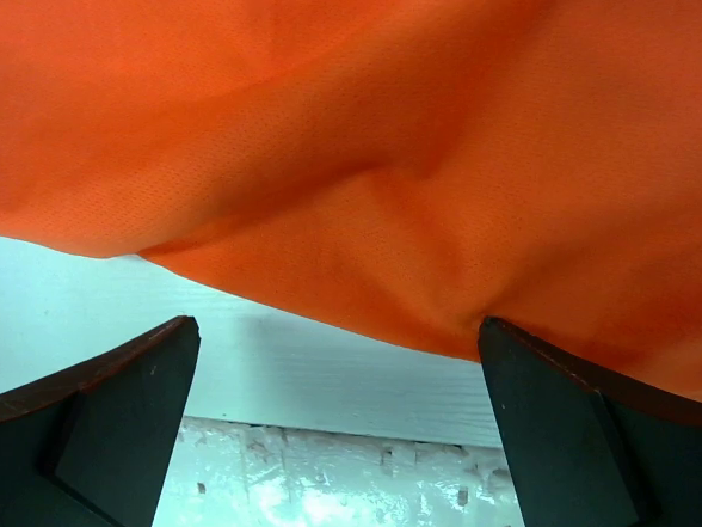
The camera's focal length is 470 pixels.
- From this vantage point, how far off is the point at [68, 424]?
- about 3 inches
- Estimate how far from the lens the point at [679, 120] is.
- about 5 inches
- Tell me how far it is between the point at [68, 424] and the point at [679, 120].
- about 6 inches
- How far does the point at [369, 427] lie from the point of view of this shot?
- about 7 inches
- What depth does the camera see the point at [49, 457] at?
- about 3 inches
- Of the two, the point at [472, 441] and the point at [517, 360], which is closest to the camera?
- the point at [517, 360]
